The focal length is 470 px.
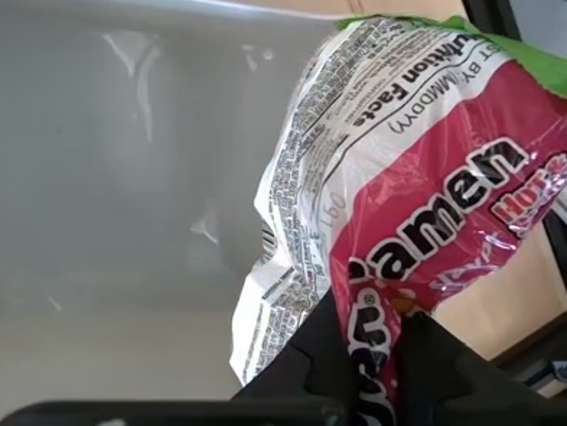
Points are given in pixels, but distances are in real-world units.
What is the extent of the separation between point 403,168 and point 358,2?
0.146 metres

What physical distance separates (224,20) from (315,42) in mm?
39

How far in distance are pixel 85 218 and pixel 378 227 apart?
0.159 m

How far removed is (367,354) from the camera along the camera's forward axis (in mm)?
74

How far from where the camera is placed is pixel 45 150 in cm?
19.8

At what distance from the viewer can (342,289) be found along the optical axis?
0.084 m

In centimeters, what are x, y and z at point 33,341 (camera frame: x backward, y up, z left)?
(-21.5, -5.7, 11.0)

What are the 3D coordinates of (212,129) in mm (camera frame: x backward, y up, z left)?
(-205, 36, 30)

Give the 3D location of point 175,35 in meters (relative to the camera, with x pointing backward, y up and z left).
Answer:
(-0.196, 0.072, 0.043)

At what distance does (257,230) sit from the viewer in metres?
0.216

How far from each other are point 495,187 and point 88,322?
0.192 m

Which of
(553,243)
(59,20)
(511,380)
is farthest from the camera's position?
(553,243)

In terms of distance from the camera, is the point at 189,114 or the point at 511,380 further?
the point at 189,114

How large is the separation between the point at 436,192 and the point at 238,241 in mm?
143

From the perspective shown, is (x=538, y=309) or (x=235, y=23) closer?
(x=235, y=23)

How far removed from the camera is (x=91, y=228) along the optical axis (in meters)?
0.208

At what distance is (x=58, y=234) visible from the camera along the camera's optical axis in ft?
0.677

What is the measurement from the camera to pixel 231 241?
0.708 ft

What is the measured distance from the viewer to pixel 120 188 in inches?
8.09

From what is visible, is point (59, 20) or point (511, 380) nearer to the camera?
point (511, 380)

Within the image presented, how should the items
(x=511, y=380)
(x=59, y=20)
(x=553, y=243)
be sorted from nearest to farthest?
(x=511, y=380) < (x=59, y=20) < (x=553, y=243)

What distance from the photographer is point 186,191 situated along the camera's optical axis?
20.9 cm

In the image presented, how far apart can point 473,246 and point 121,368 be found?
0.192 m
